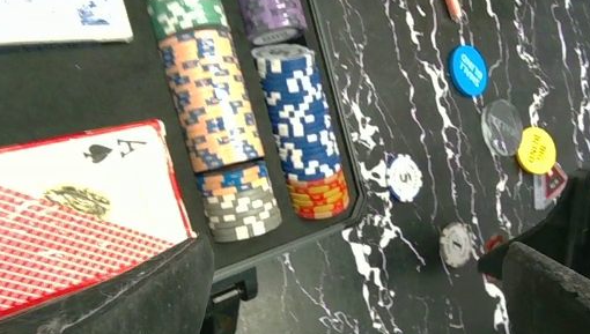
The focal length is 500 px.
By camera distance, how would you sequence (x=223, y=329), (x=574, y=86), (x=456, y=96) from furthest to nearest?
(x=574, y=86) → (x=456, y=96) → (x=223, y=329)

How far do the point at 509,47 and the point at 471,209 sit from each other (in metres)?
0.194

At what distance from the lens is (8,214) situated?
0.698ft

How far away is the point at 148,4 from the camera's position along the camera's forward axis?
0.260 m

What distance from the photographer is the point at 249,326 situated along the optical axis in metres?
0.323

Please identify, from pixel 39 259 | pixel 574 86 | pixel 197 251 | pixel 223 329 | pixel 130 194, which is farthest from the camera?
pixel 574 86

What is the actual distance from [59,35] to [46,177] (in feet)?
0.207

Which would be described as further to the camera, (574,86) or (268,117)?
(574,86)

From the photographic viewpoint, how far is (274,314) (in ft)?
1.098

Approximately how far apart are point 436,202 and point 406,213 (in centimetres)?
3.8

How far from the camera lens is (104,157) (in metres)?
0.235

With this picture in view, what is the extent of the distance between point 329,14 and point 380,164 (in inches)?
4.89

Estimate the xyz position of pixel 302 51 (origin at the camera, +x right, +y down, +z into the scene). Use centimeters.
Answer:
(0.5, -6.7, 29.5)

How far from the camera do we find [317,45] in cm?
32.0

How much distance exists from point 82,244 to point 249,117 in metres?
0.099

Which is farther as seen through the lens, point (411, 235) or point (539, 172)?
point (539, 172)

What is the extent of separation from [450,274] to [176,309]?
35.4 cm

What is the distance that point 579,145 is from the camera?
57.6cm

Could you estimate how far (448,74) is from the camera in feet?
1.509

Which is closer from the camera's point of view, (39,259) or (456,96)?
(39,259)

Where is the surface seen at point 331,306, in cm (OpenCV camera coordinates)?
(2.7, 10.1, 35.8)

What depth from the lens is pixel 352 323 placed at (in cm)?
36.6

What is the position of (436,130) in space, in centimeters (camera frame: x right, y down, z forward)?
(12.8, -3.3, 44.1)
